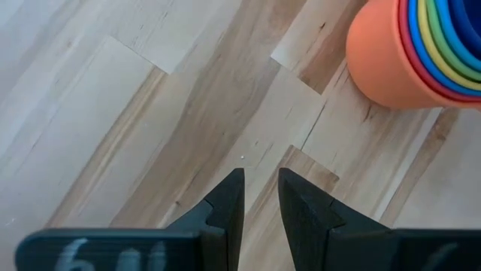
Q: How much lateral travel brings the tool tip in line with the orange cup? Answer in inches. Roughly is fine.
A: 3 inches to the right.
Q: Would the jaws have to travel up or down in the wrist-cam image to be aimed directly at the orange cup?
A: Up.
Q: How far is the orange cup from me, looking through this camera? Answer in inches. Roughly is fine.
A: 5 inches.
